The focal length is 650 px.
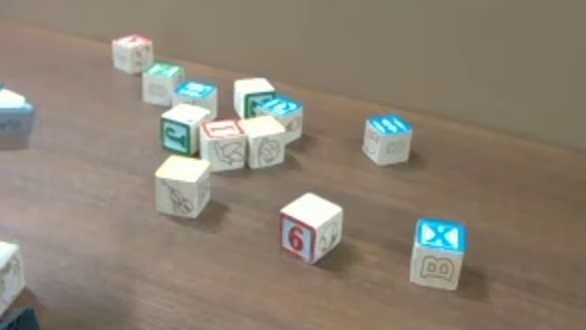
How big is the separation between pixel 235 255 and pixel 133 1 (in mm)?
408

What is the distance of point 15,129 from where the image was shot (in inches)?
13.58

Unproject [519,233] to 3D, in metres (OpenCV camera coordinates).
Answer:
(0.166, 0.050, 0.465)

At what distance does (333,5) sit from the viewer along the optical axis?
631 mm

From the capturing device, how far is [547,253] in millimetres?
444

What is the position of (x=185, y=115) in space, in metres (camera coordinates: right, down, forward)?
(-0.086, -0.042, 0.538)

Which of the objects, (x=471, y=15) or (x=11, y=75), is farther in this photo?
(x=11, y=75)

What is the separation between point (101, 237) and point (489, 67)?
0.371 metres

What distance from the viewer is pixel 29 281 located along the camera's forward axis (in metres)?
0.398

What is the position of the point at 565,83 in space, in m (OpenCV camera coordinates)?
(0.250, -0.075, 0.570)

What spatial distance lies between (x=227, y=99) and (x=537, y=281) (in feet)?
1.143

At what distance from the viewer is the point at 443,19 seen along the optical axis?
592 millimetres

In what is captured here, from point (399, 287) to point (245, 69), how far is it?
0.369m

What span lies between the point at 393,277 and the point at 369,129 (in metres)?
0.165

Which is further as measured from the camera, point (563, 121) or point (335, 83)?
point (335, 83)

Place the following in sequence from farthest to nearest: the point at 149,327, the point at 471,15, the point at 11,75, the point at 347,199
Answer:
the point at 11,75 > the point at 471,15 > the point at 347,199 > the point at 149,327

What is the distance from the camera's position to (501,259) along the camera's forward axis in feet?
1.427

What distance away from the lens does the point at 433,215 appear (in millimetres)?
479

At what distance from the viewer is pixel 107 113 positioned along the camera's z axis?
59.9 cm

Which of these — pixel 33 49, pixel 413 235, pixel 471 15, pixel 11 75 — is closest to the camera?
pixel 413 235

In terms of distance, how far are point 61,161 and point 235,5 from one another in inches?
9.97

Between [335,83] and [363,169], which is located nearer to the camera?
[363,169]

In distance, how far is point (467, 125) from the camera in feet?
2.031
